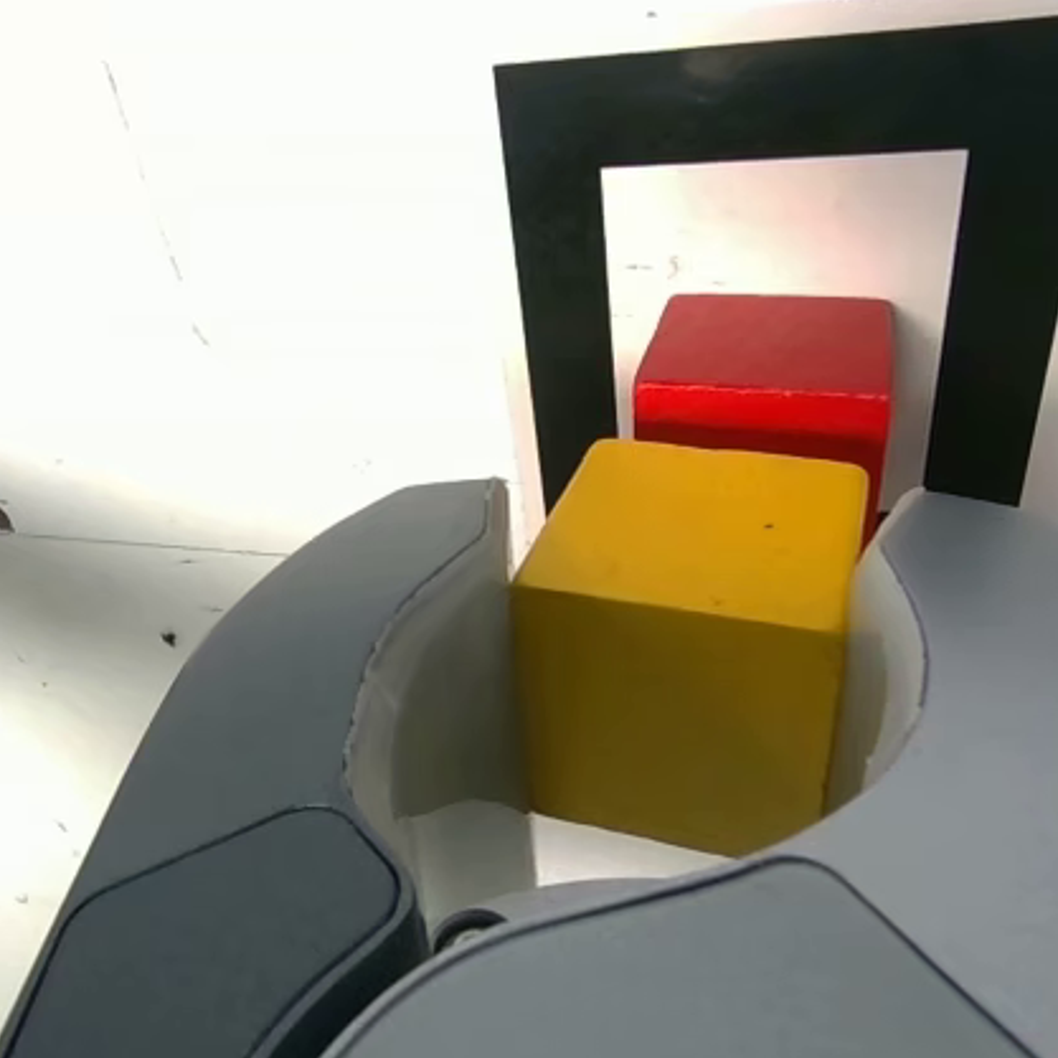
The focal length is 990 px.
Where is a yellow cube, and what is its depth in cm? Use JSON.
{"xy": [704, 620], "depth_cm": 10.6}
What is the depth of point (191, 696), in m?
0.088
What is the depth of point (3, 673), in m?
0.328
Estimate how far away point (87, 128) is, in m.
0.202
